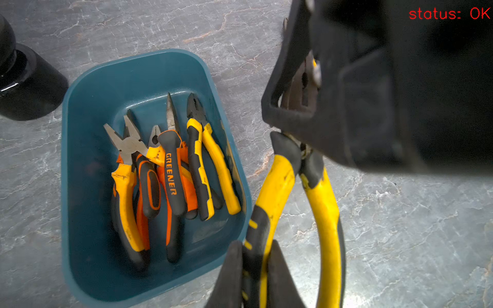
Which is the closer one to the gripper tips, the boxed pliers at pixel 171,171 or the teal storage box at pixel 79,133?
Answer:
The boxed pliers.
